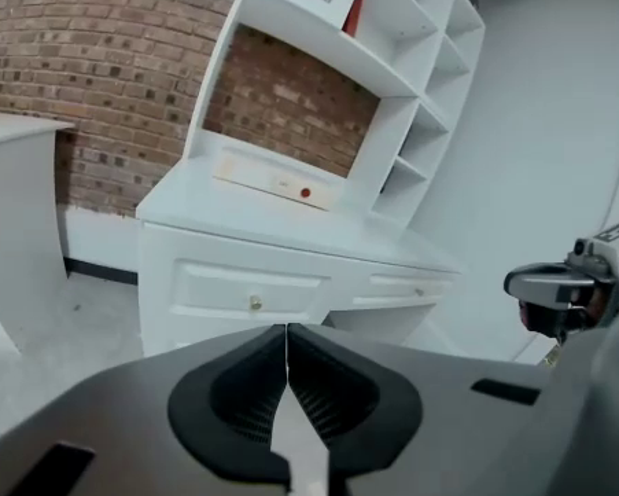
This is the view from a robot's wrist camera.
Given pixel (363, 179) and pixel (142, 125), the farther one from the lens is pixel (363, 179).
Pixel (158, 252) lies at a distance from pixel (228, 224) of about 4.1 inches.
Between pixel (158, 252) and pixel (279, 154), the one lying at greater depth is pixel (279, 154).
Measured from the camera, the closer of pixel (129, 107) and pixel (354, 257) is pixel (354, 257).
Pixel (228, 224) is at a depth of 10.2 inches.
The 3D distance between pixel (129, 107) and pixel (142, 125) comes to 3.4 inches.
